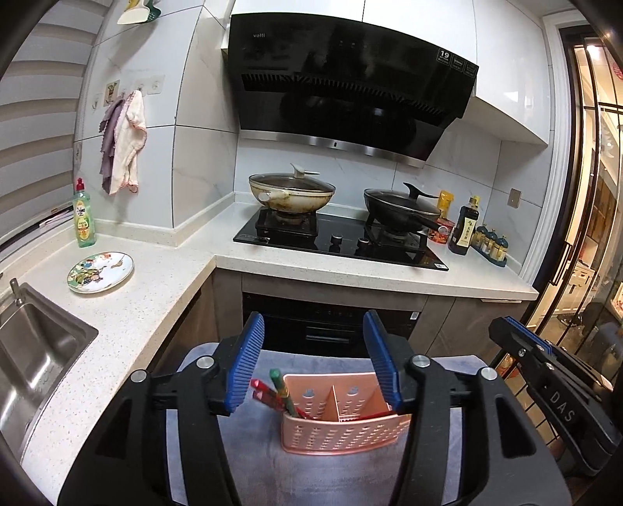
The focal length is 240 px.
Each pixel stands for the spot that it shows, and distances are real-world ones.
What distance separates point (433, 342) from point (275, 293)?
632mm

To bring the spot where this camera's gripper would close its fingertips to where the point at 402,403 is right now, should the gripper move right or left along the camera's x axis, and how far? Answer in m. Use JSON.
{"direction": "right", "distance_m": 0.028}

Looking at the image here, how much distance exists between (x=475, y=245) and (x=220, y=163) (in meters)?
1.345

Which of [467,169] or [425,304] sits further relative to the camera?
[467,169]

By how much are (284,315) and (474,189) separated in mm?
1221

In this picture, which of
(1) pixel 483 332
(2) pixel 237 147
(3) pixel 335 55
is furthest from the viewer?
(2) pixel 237 147

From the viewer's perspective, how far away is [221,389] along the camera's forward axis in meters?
0.067

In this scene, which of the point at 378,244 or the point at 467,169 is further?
the point at 467,169

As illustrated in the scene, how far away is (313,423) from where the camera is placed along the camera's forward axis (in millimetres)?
200

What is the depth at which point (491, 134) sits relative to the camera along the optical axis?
96.9 centimetres

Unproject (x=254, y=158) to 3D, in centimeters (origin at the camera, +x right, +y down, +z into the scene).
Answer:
(-28.1, -45.9, 108.5)

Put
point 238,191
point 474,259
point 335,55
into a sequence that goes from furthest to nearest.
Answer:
point 238,191, point 474,259, point 335,55

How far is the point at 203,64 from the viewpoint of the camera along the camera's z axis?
1.662 ft

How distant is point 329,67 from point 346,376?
0.860 meters

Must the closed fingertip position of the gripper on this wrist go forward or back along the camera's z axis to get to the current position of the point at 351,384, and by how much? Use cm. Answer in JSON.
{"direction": "forward", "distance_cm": 13.6}

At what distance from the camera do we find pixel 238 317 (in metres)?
0.752

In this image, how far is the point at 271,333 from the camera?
0.779m

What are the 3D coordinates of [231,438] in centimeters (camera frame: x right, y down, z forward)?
(-12.2, 27.9, 26.3)

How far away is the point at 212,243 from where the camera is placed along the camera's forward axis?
27.50 inches

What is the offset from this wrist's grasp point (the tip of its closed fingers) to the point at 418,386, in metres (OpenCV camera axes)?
(0.035, 0.009, -0.067)

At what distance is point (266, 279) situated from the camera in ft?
2.237

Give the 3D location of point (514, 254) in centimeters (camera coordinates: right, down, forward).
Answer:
(102.5, 1.1, 89.1)

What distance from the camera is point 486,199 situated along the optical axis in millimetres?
1130

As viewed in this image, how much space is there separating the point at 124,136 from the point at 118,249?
0.335 meters

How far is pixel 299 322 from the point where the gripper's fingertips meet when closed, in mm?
652

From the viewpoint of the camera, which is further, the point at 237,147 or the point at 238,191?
the point at 238,191

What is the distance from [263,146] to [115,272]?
2.854ft
